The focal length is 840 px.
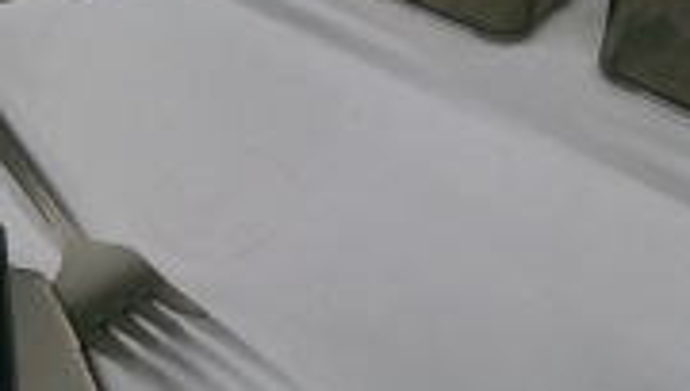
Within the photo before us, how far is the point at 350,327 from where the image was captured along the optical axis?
7.39 inches

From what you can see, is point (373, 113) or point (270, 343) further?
point (373, 113)

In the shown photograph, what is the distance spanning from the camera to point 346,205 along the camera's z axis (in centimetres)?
21.5

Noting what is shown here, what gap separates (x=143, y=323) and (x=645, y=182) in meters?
0.129

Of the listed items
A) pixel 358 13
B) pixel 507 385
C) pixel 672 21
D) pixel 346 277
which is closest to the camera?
pixel 507 385

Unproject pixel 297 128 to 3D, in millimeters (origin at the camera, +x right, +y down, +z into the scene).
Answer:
(-14, -19, 237)

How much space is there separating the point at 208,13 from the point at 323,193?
9.7cm

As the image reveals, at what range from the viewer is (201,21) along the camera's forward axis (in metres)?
0.280

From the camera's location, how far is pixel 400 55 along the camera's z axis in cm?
25.8

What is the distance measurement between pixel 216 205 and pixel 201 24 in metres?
0.085

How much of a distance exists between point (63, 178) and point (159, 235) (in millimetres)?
39

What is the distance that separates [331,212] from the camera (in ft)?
0.699

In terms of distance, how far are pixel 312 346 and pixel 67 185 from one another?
8.8 centimetres

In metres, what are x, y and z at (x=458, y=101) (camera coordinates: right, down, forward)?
(0.032, -0.027, 0.241)

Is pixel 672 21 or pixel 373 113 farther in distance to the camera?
pixel 373 113

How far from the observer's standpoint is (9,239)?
21.3 cm

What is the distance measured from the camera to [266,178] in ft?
0.734

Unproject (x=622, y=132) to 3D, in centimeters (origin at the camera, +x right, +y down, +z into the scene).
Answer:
(7.5, -1.7, 22.7)

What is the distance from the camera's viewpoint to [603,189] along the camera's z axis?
213mm

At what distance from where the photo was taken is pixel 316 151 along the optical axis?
9.04 inches

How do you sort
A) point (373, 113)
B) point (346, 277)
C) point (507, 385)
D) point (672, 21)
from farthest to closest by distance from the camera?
point (373, 113) → point (672, 21) → point (346, 277) → point (507, 385)

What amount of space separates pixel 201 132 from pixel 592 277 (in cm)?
11.4
